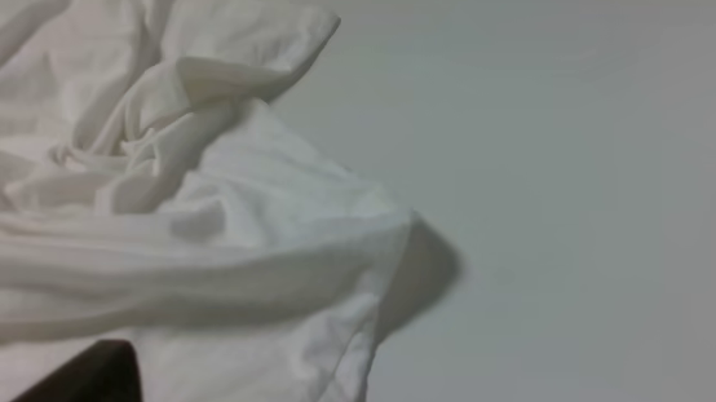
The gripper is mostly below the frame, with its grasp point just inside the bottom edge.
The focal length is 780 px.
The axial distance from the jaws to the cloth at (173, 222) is 30.3 cm.
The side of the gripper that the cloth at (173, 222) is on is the left.
